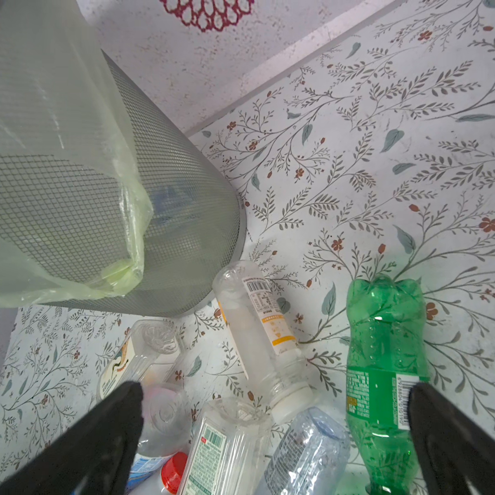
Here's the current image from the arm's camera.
Estimate the left/right move needed to align the gripper with the white-capped bottle located at [264, 339]. Give it in cm.
Answer:
Left: 0.9 cm
How far is the white-capped bottle located at [264, 339] in front of your fingers, counting only the direction they point?
A: 12.9 cm B: 22.5 cm
Answer:
A
How distant is the green bottle located at [385, 306] from the gripper fingertips?
A: 6.9 cm B: 3.3 cm C: 14.5 cm D: 30.2 cm
Answer:
C
